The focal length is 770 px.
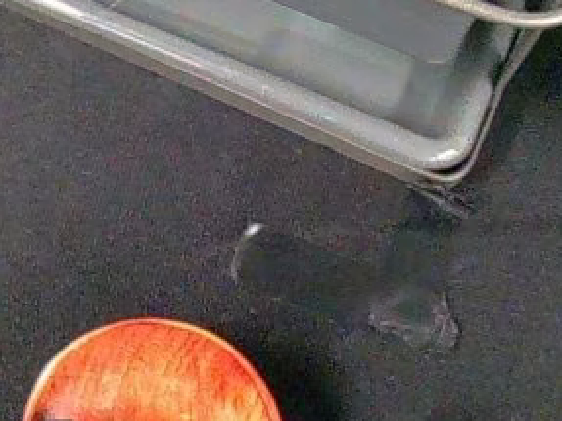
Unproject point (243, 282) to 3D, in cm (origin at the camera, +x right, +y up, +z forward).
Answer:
(-1.1, -2.0, 21.8)

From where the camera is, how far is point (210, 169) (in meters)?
0.223

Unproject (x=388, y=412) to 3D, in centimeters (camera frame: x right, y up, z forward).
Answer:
(2.8, -5.3, 21.4)

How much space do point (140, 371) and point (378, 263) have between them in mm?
74

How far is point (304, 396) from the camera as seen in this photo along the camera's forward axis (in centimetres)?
21.4

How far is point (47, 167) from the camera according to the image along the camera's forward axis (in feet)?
0.724

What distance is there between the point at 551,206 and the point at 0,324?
0.158 meters

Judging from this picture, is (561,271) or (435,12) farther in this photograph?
(561,271)

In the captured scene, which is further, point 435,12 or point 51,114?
point 51,114

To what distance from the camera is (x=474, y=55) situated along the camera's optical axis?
21.9 cm

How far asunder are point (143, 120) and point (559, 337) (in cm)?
12.9

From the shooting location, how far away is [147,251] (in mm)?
218

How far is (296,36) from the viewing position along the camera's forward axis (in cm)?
22.5

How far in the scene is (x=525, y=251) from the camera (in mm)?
225

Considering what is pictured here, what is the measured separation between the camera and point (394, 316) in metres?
0.219

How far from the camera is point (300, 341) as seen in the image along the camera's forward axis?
21.6 cm

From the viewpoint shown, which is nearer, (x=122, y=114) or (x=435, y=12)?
(x=435, y=12)

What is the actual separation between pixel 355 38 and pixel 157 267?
0.087 meters

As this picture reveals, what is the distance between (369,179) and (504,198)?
38 mm

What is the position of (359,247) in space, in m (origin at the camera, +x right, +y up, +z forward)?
(0.021, -0.010, 0.221)

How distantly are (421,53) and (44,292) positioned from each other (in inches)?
4.74
